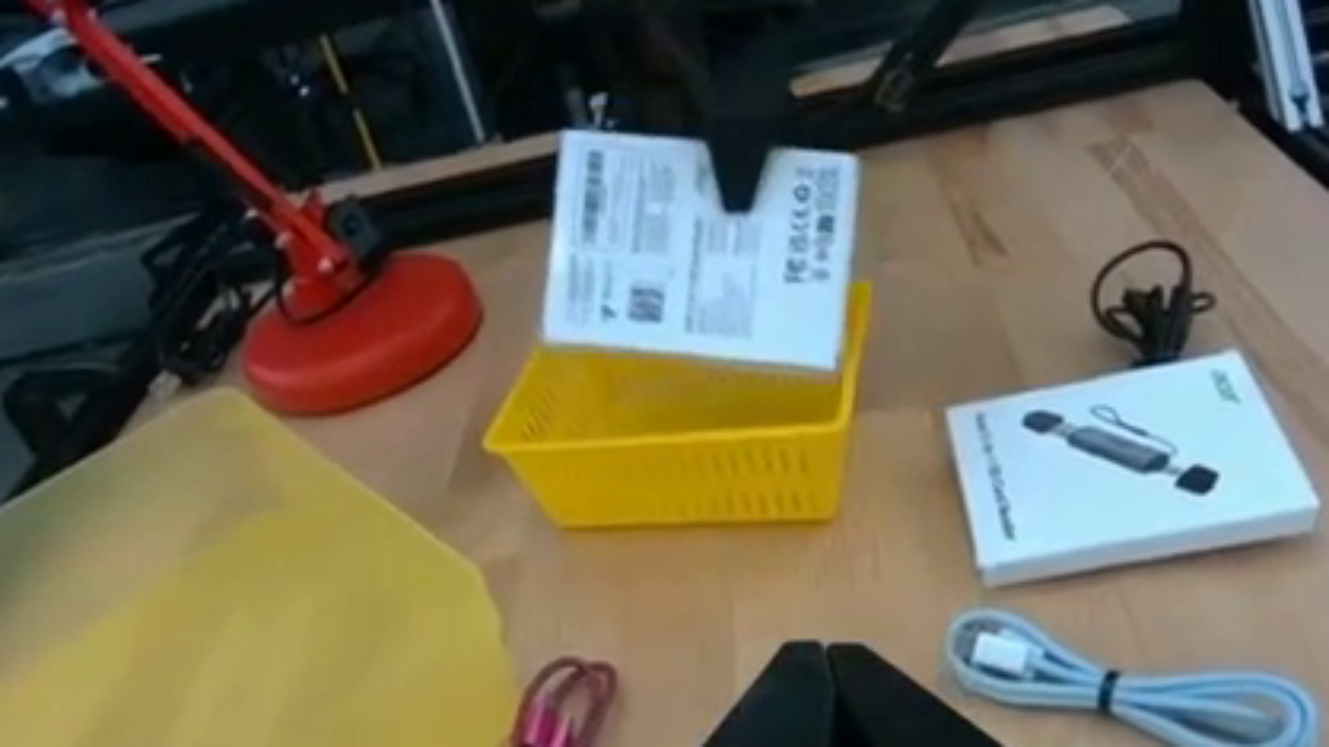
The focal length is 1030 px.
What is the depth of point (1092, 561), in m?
0.370
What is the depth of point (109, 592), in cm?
48.8
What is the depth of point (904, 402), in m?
0.480
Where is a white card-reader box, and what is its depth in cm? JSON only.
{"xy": [685, 278], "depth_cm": 40.6}
